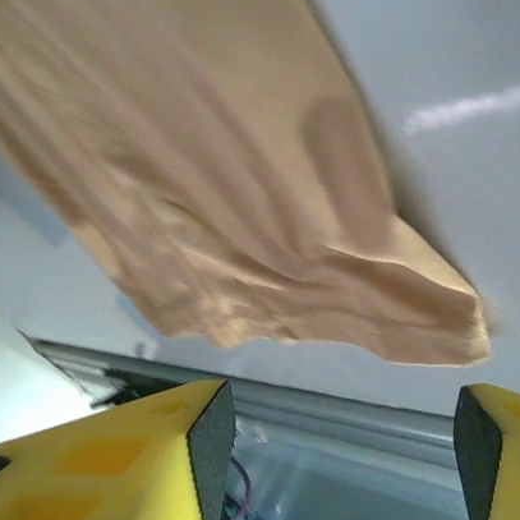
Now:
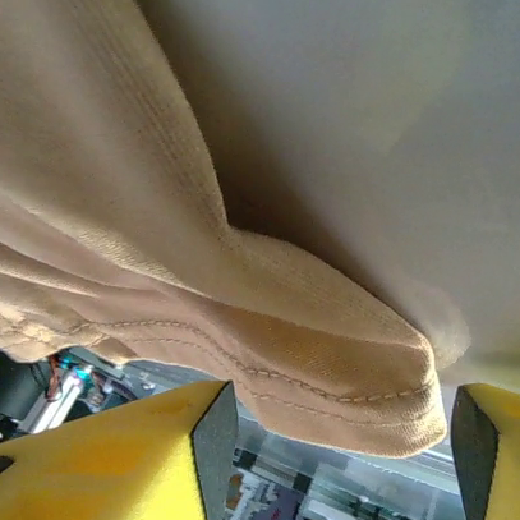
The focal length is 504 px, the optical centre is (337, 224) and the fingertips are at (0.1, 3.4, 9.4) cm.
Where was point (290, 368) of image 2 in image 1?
[403, 313]
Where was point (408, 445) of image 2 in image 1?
[467, 357]
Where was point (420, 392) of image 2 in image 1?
[473, 323]
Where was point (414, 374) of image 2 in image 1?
[469, 311]
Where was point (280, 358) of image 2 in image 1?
[397, 308]
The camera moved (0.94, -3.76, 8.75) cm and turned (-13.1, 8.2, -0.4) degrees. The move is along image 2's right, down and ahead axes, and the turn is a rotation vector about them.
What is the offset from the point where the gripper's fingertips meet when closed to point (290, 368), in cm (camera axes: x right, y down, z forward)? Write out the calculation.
Match in image 1: (403, 313)
Lens distortion: small
Without the rotation = (403, 313) rotated by (13.1, -8.2, 0.4) degrees = (330, 197)
Shift in y = 197 − 368 = -171 px
Pixels from centre = 197 − 224 = -27 px
Depth = (focal length × move down − pixels from centre × move ahead) ÷ shift = (504 × (-3.76) − (-27) × 8.75) ÷ (-171) = (-1895.04 − (-236.25)) ÷ (-171) = -1658.79 ÷ (-171) = 9.7 cm
Right of the camera = (x − centre x) × depth ÷ focal length = (290 − 337) × 9.7 ÷ 504 = -0.9 cm
Down from the camera = (y − centre y) × depth ÷ focal length = (368 − 224) × 9.7 ÷ 504 = 2.8 cm
From the fingertips = (right, down, depth) − fingertips = (-0.9, 2.8, 9.7) − (0.1, 3.4, 9.4) = (-1.0, -0.6, 0.3) cm
Between the fingers? maybe
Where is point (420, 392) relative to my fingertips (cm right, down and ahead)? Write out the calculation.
Match in image 1: (473, 323)
Lens distortion: small
Without the rotation = (473, 323) rotated by (13.1, -8.2, 0.4) degrees = (396, 206)
Shift in y = 206 − 392 = -186 px
Pixels from centre = 206 − 224 = -18 px
Depth = (focal length × move down − pixels from centre × move ahead) ÷ shift = (504 × (-3.76) − (-18) × 8.75) ÷ (-186) = (-1895.04 − (-157.5)) ÷ (-186) = -1737.54 ÷ (-186) = 9.3 cm
Right of the camera = (x − centre x) × depth ÷ focal length = (420 − 337) × 9.3 ÷ 504 = 1.5 cm
Down from the camera = (y − centre y) × depth ÷ focal length = (392 − 224) × 9.3 ÷ 504 = 3.1 cm
From the fingertips = (right, down, depth) − fingertips = (1.5, 3.1, 9.3) − (0.1, 3.4, 9.4) = (1.4, -0.3, -0.1) cm
Between the fingers? yes
